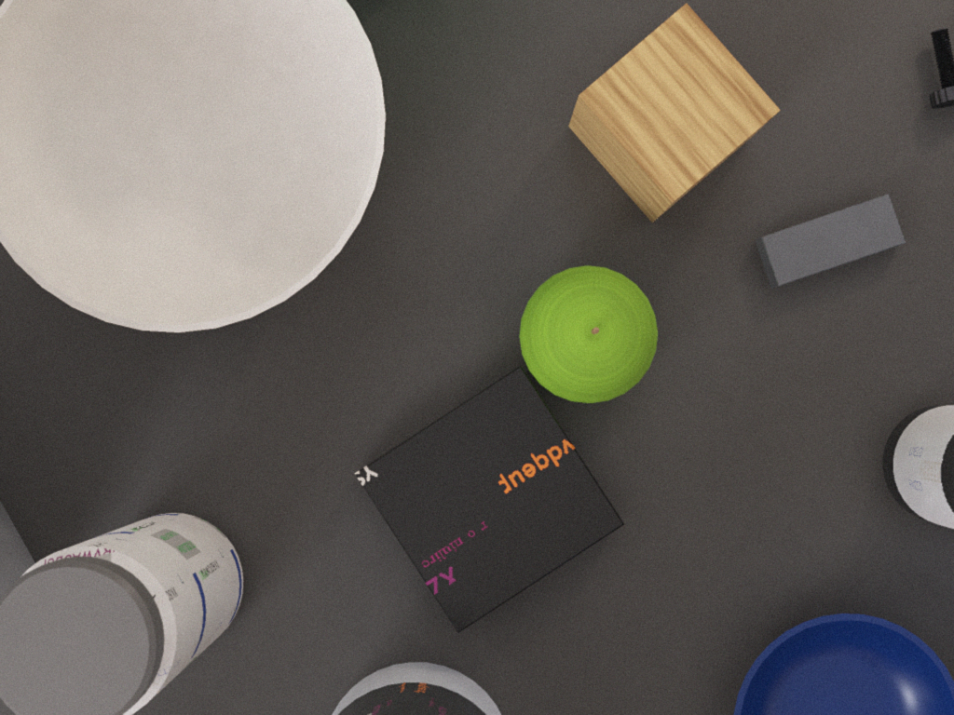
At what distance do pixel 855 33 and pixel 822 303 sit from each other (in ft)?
0.422

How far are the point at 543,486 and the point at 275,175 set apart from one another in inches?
7.50

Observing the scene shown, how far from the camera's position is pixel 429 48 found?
577mm

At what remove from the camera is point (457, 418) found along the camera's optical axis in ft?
1.788

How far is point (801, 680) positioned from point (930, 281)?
0.639 feet

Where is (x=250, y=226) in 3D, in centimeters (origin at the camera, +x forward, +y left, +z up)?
(57.0, 10.5, 6.1)

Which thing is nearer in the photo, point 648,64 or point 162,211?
point 648,64

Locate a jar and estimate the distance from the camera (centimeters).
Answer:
(115, 616), 42.1 centimeters

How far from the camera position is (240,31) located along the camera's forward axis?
0.564m

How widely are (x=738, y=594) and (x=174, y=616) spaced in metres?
0.264

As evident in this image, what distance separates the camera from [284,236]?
562 mm

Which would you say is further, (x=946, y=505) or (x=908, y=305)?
(x=908, y=305)

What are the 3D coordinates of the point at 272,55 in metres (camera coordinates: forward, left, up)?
(0.566, 0.094, 0.140)

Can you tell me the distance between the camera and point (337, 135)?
557 millimetres

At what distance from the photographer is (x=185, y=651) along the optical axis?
46.0 cm

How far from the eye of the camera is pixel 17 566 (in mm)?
550

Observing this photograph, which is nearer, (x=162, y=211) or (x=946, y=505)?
(x=946, y=505)

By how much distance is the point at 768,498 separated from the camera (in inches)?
22.47
